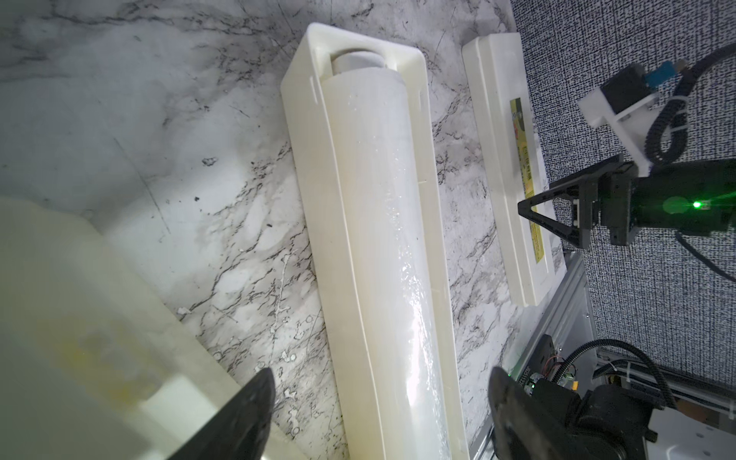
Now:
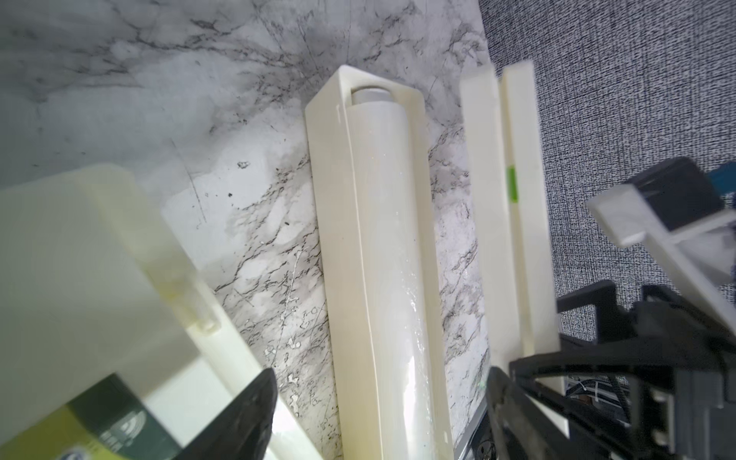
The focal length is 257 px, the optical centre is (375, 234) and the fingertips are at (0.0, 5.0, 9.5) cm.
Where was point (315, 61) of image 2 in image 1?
[290, 23]
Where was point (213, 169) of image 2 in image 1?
[172, 170]
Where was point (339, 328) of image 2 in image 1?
[338, 336]
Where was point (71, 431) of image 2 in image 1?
out of view
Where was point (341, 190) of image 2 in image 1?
[325, 185]
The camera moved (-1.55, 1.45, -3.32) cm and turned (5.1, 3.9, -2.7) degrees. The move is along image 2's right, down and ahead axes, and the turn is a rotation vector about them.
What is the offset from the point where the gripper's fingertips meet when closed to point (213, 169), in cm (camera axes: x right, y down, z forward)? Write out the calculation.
In image 1: (172, 170)
Lens distortion: small
Corrected for the turn = (172, 170) rotated by (-5.1, -3.9, 2.7) degrees = (149, 181)
Shift in x = 149 - 213 = -64 px
Pixels from centre = 149 - 375 = -226 px
Depth = (focal length * move right - pixels from centre * move ahead) / shift = (257 * (-1.55) - (-226) * (-3.32)) / (-64) = (-398.35 - 750.32) / (-64) = -1148.67 / (-64) = 17.9 cm
Right of the camera ~ -11.3 cm
Down from the camera ~ -4.3 cm
From the fingertips = (right, down, depth) - fingertips = (-11.3, -4.3, 17.9) - (0.0, 5.0, 9.5) = (-11.3, -9.3, 8.4) cm
Between the fingers? no
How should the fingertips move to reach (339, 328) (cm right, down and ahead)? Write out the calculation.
In image 1: (338, 336)
Lens distortion: small
Corrected for the turn = (338, 336) rotated by (-5.1, -3.9, 2.7) degrees = (312, 363)
Shift in y = 363 - 328 = 35 px
Pixels from centre = 363 - 234 = 129 px
Depth = (focal length * move down - pixels from centre * move ahead) / shift = (257 * 1.45 - 129 * (-3.32)) / 35 = (372.65 - (-428.28)) / 35 = 800.93 / 35 = 22.9 cm
Right of the camera ~ -3.2 cm
Down from the camera ~ 7.8 cm
From the fingertips = (right, down, depth) - fingertips = (-3.2, 7.8, 22.9) - (0.0, 5.0, 9.5) = (-3.2, 2.8, 13.4) cm
Between the fingers? no
